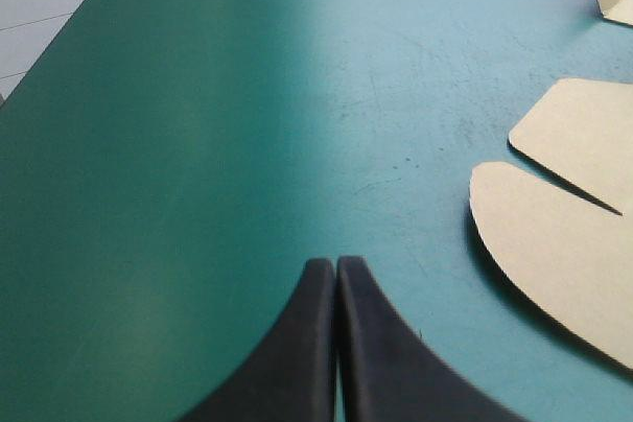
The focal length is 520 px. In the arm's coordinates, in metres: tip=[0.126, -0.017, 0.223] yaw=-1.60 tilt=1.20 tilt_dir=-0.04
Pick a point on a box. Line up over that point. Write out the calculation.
Box: at (595, 260)
Spot straight below the gripper: below the picture
Offset right in the picture: about 0.165 m
Offset up in the picture: about 0.127 m
Picture right, in the arm's axes = (cos(yaw), sin(yaw)) = (cos(-1.60), sin(-1.60)) = (-0.029, -1.000)
Picture up, in the arm's axes = (-sin(yaw), cos(yaw)) = (1.000, -0.029)
Move = offset right * picture right + offset up * picture up = 0.165 * (-0.029, -1.000) + 0.127 * (1.000, -0.029) = (0.122, -0.169) m
New position = tip + move = (0.126, -0.017) + (0.122, -0.169) = (0.248, -0.186) m
Length of the move = sqrt(0.122^2 + (-0.169)^2) = 0.208 m
Lined up already (within 0.02 m)? 0.208 >= 0.02, so no
